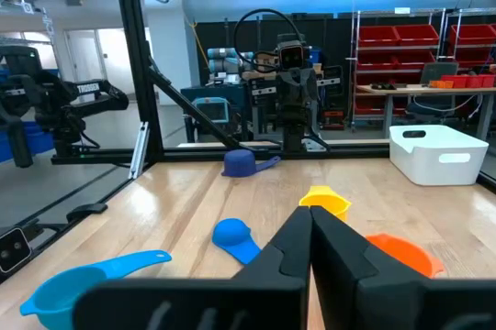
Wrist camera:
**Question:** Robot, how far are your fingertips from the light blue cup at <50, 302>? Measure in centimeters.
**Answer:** 31.1

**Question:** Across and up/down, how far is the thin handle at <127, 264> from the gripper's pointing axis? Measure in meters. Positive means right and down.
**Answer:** -0.179, 0.160

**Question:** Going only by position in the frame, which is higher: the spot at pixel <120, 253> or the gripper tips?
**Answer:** the gripper tips

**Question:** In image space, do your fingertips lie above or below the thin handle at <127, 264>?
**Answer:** above

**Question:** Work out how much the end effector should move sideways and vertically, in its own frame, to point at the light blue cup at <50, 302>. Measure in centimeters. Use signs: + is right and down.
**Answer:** -23.2, 16.7

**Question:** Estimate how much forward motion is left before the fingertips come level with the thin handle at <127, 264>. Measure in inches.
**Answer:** 6.8

